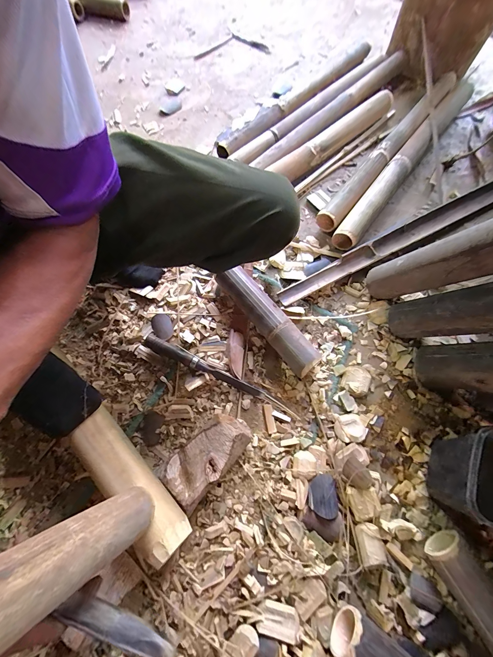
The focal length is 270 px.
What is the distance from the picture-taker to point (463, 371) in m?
0.407

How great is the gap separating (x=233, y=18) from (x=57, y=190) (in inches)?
48.74

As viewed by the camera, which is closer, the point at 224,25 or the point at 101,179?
the point at 101,179

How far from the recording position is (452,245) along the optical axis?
1.278ft

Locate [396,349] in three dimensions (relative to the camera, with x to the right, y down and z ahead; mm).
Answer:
(282, 40, 513)

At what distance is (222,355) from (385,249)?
1.315 ft

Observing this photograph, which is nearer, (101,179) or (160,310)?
(101,179)

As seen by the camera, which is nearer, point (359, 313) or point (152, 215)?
point (152, 215)

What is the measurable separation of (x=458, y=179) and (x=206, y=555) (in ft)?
3.068

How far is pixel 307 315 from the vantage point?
1.794 ft

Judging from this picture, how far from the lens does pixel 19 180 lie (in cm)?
19.5

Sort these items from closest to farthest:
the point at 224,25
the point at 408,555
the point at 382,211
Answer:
1. the point at 408,555
2. the point at 382,211
3. the point at 224,25

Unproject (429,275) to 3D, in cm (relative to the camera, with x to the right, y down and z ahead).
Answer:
(29.0, -8.4, 43.0)

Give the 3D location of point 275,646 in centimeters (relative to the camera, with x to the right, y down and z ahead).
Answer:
(3.9, 42.4, 36.2)

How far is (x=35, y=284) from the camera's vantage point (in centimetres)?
22.7

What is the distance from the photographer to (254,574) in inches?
15.50

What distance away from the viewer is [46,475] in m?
0.460

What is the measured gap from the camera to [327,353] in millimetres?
518

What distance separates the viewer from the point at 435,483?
0.403m

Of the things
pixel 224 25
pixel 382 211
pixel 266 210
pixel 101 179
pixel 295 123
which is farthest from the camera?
pixel 224 25

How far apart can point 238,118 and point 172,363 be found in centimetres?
72.7

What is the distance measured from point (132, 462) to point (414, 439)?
453 mm

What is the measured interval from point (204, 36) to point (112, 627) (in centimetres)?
152.5
